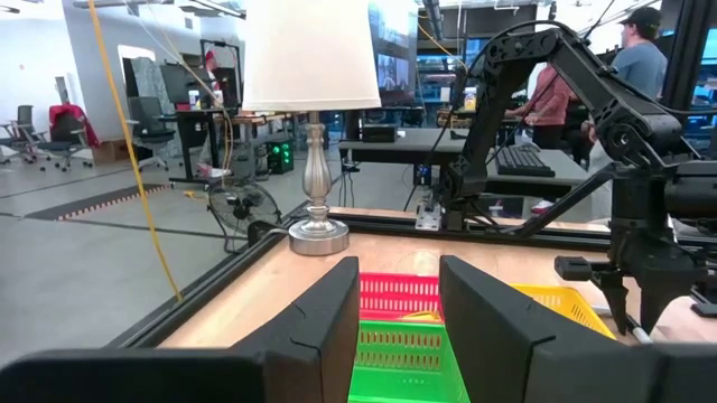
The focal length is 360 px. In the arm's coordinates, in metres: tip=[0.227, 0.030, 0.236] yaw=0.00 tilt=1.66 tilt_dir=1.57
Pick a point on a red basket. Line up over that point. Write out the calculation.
Red basket: at (399, 296)
Spot straight below the gripper: below the image
Offset right in the image ≈ 0.044 m
Offset up in the image ≈ 0.382 m
Image right, in the arm's axes = (cos(yaw), sin(yaw)) = (cos(0.00), sin(0.00)) = (1.000, 0.000)
Image up, in the arm's axes = (-sin(yaw), cos(yaw)) = (0.000, 1.000)
Move = offset right × image right + offset up × image up = 0.044 × (1.000, 0.000) + 0.382 × (0.000, 1.000) = (0.044, 0.382) m
Target = tip + move = (0.227, 0.030) + (0.044, 0.382) = (0.271, 0.412) m
Distance to move = √(0.044² + 0.382²) = 0.385 m
Lined up to begin with (within 0.02 m)? 0.385 ≥ 0.02, so no
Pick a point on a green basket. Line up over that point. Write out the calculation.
Green basket: at (407, 371)
Spot straight below the gripper: below the image
Offset right in the image ≈ 0.041 m
Offset up in the image ≈ 0.248 m
Image right, in the arm's axes = (cos(yaw), sin(yaw)) = (cos(0.00), sin(0.00)) = (1.000, 0.000)
Image up, in the arm's axes = (-sin(yaw), cos(yaw)) = (0.000, 1.000)
Move = offset right × image right + offset up × image up = 0.041 × (1.000, 0.000) + 0.248 × (0.000, 1.000) = (0.041, 0.248) m
Target = tip + move = (0.227, 0.030) + (0.041, 0.248) = (0.268, 0.278) m
Distance to move = √(0.041² + 0.248²) = 0.251 m
Lined up to begin with (within 0.02 m)? 0.251 ≥ 0.02, so no
